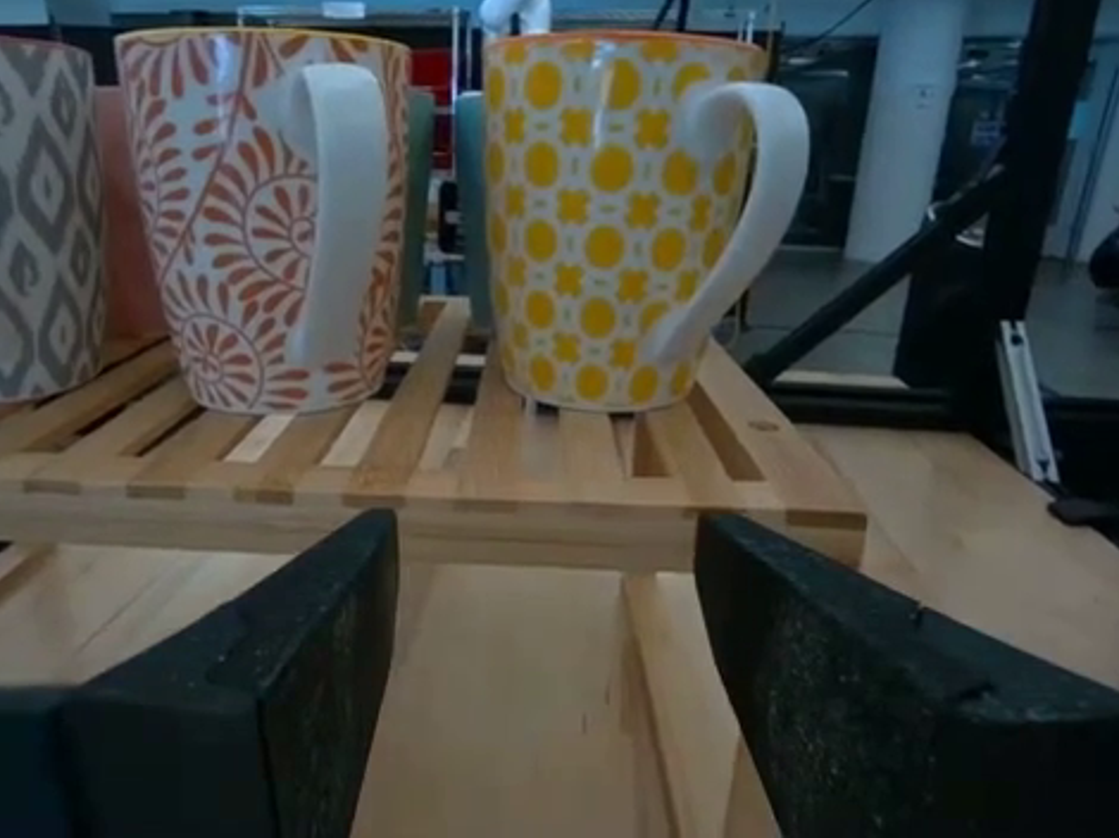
Question: If the yellow-dotted mug at 617,208 were shoved sideways into the orange-patterned mug at 260,208, which side of the yellow-dotted mug at 617,208 would take the hit, left or right, as the camera sees it?
Answer: left

Question: Going left to right through the image, is the yellow-dotted mug at 617,208 the first of the orange-patterned mug at 260,208 and the yellow-dotted mug at 617,208 you would count?
Answer: no

